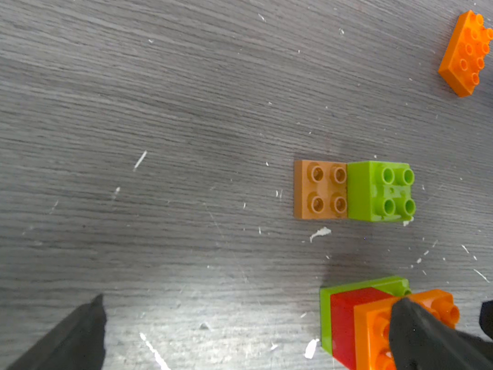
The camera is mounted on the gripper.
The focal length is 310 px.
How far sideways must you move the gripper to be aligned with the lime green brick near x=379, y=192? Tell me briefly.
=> Something like 3.1 inches to the right.
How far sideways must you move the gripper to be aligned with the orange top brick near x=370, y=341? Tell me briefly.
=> Something like 2.4 inches to the right.
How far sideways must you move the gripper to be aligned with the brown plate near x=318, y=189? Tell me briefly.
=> Something like 1.8 inches to the right.
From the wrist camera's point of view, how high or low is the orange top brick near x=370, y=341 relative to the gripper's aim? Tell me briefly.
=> Should be 2.3 inches down.
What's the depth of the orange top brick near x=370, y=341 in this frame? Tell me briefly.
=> Around 5.9 inches.
